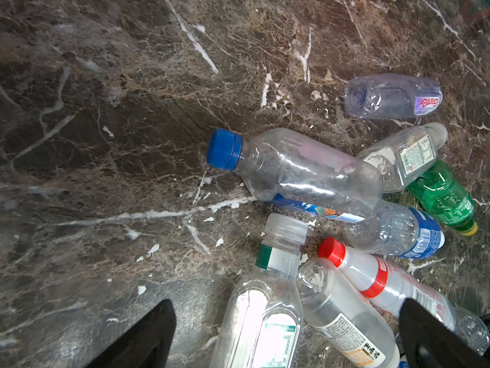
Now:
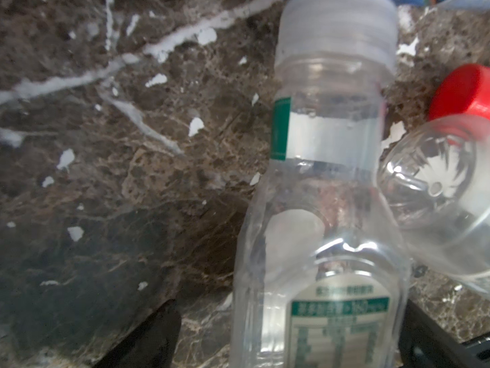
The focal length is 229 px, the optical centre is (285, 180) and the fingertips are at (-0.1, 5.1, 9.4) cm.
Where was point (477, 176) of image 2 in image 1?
[327, 284]
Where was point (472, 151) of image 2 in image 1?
[327, 274]
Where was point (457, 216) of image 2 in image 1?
[320, 299]
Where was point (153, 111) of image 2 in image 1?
[203, 232]
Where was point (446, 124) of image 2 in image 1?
[321, 261]
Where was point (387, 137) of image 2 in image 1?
[301, 260]
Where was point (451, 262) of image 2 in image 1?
[317, 319]
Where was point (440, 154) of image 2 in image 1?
[319, 273]
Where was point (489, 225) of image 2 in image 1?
[329, 303]
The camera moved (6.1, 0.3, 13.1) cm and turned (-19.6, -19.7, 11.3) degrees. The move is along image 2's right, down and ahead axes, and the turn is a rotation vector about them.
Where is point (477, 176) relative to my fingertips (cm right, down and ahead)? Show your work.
In image 1: (327, 284)
Lens distortion: small
Without the rotation = (327, 284) rotated by (19.6, 19.7, -11.3) degrees = (424, 189)
Parallax in x = 424 − 477 = -53 px
Pixels from centre = 424 − 285 = 139 px
Depth = (focal length × move right − pixels from centre × move ahead) ÷ parallax = (229 × 6.1 − 139 × 13.1) ÷ (-53) = (1396.9 − 1820.9) ÷ (-53) = -424 ÷ (-53) = 8.0 cm
Right of the camera = (x − centre x) × depth ÷ focal length = (477 − 285) × 8.0 ÷ 229 = 6.7 cm
Down from the camera = (y − centre y) × depth ÷ focal length = (176 − 180) × 8.0 ÷ 229 = -0.1 cm
Offset = (right, down, depth) − fingertips = (6.7, -0.1, 8.0) − (-0.1, 5.1, 9.4) = (6.8, -5.2, -1.4) cm
Between the fingers? no
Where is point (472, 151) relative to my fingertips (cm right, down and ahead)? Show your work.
In image 1: (327, 274)
Lens distortion: small
Without the rotation = (327, 274) rotated by (19.6, 19.7, -11.3) degrees = (423, 179)
Parallax in x = 423 − 472 = -49 px
Pixels from centre = 423 − 285 = 138 px
Depth = (focal length × move right − pixels from centre × move ahead) ÷ parallax = (229 × 6.1 − 138 × 13.1) ÷ (-49) = (1396.9 − 1807.8) ÷ (-49) = -410.9 ÷ (-49) = 8.4 cm
Right of the camera = (x − centre x) × depth ÷ focal length = (472 − 285) × 8.4 ÷ 229 = 6.9 cm
Down from the camera = (y − centre y) × depth ÷ focal length = (151 − 180) × 8.4 ÷ 229 = -1.1 cm
Offset = (right, down, depth) − fingertips = (6.9, -1.1, 8.4) − (-0.1, 5.1, 9.4) = (7.0, -6.2, -1.0) cm
Between the fingers? no
